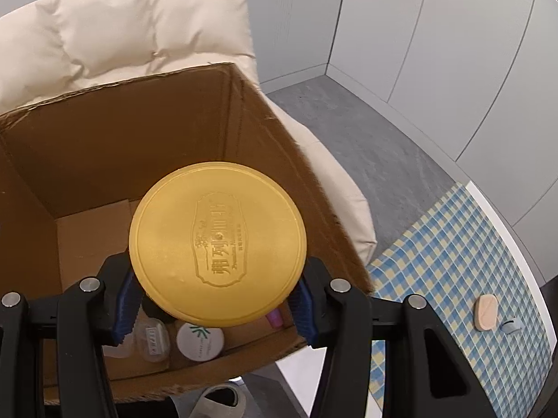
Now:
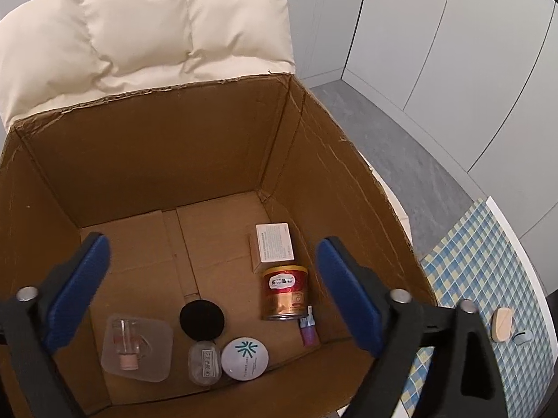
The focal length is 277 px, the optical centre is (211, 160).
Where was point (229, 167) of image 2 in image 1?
[186, 156]
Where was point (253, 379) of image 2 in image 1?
[210, 360]
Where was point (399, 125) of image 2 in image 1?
[384, 117]
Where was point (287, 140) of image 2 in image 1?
[235, 126]
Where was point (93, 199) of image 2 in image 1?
[63, 189]
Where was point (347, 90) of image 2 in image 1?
[331, 85]
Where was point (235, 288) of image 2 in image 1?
hidden
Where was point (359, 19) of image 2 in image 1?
[340, 14]
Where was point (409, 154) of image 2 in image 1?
[394, 145]
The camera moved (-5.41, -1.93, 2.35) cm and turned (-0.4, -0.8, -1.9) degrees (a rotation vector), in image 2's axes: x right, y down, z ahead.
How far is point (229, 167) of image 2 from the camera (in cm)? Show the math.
Same point in image 1: (186, 156)
Lens distortion: small
With the camera's turn undone = (186, 156) rotated by (0.4, 0.8, 1.9) degrees = (190, 153)
Shift in x = 190 - 229 = -39 px
Pixels from centre = 190 - 211 = -21 px
Depth = (focal length × move right - pixels from centre × move ahead) / shift = (277 × (-5.41) - (-21) × 2.35) / (-39) = (-1498.57 - (-49.35)) / (-39) = -1449.22 / (-39) = 37.2 cm
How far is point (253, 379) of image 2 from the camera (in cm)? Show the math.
Same point in image 1: (210, 360)
Lens distortion: too large to triangulate
Depth by eye ≈ 24.2 cm
